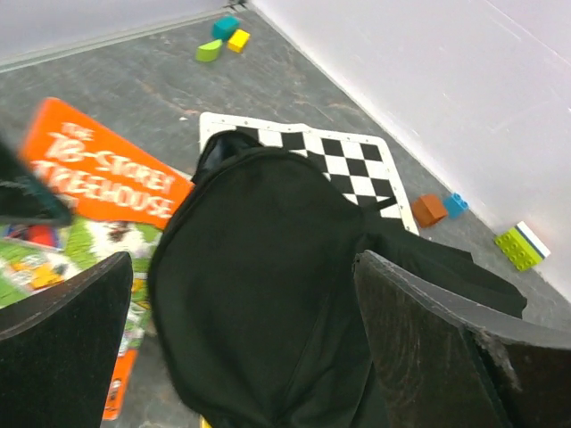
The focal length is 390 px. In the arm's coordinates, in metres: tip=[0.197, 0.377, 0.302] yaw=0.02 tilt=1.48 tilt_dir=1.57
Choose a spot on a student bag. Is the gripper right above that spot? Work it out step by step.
Student bag: pixel (264, 267)
Where the gripper would land: (165, 389)
Error right in the image ≈ 0.078 m
Error up in the image ≈ 0.103 m
Image right, in the arm's axes = (cos(yaw), sin(yaw)) = (cos(0.02), sin(0.02)) = (1.000, 0.020)
Image up, in the arm's axes = (-sin(yaw), cos(yaw)) = (-0.020, 1.000)
Move = error right × image right + error up × image up = 0.078 × (1.000, 0.020) + 0.103 × (-0.020, 1.000) = (0.076, 0.105) m
Target = tip + move = (0.197, 0.377) + (0.076, 0.105) = (0.273, 0.482) m
Distance to move = √(0.076² + 0.105²) = 0.130 m
Lined up (within 0.02 m)? 0.130 ≥ 0.02, so no
